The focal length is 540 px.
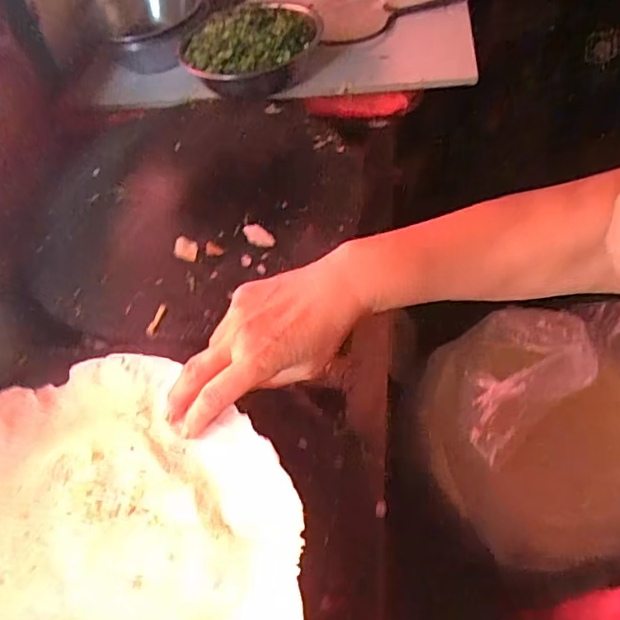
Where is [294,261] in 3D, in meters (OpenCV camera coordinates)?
(-0.018, -0.051, 0.596)

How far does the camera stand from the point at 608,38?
1.69 meters

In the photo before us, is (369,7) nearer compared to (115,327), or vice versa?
(115,327)

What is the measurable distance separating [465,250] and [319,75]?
0.48m

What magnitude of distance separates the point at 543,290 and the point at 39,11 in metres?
0.79

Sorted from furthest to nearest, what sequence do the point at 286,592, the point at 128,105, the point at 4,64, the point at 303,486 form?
the point at 128,105 > the point at 4,64 > the point at 303,486 > the point at 286,592

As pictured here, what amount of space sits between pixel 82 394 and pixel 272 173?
0.37m

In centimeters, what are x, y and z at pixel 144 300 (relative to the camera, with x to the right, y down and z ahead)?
(-17.7, -0.9, 57.3)

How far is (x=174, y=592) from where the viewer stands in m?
0.35

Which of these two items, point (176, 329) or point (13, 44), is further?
point (13, 44)

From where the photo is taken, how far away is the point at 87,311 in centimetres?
57.6

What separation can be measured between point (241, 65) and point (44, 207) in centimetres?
30.2

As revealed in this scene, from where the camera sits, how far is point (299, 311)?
0.38 meters

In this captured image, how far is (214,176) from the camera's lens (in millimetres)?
693

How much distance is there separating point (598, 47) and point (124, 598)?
189.8cm

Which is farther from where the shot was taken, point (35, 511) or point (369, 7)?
point (369, 7)

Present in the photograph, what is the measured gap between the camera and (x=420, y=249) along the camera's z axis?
382 mm

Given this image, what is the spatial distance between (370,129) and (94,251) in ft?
1.37

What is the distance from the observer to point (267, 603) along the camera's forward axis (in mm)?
329

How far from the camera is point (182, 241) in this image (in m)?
0.59

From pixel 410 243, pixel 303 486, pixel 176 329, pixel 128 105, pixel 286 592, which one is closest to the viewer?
pixel 286 592

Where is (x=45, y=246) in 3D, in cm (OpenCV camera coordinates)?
(-31.7, -7.5, 64.4)

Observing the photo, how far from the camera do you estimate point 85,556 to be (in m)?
0.37
